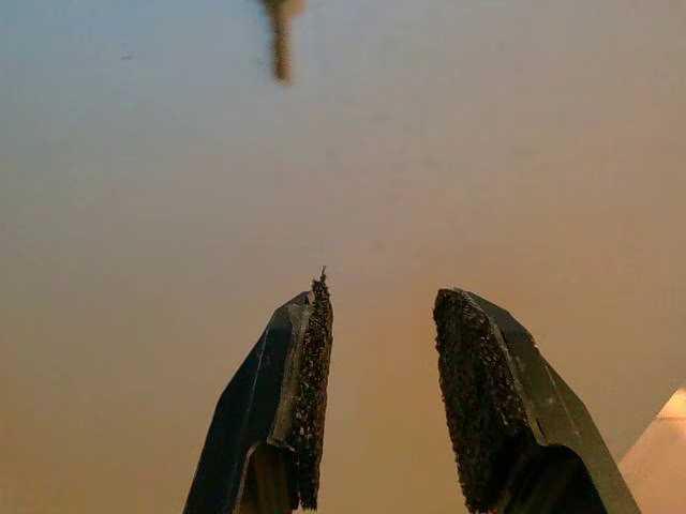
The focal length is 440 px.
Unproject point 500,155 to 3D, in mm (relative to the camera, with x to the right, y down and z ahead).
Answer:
(91, -56, 251)

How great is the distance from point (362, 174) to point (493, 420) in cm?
19.6

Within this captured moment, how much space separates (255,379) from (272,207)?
19.7cm

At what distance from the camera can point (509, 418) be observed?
70 mm

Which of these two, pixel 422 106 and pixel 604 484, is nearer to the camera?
pixel 604 484

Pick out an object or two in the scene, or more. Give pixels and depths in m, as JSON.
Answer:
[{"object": "hanging key", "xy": [281, 44], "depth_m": 0.219}]

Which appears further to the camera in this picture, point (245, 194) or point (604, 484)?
point (245, 194)

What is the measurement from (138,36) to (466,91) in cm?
17.1

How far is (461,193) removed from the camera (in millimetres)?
262

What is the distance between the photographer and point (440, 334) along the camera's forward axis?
4.63 inches

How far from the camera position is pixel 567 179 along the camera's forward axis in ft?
0.848

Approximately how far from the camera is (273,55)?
0.221 metres

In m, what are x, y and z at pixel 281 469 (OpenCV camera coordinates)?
(-0.010, 0.035, 0.070)

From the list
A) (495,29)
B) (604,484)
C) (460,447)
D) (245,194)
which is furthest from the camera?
(245,194)

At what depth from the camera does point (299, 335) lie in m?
0.085

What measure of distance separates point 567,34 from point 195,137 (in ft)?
0.665

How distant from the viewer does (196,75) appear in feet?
0.742

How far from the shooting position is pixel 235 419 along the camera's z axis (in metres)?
0.070
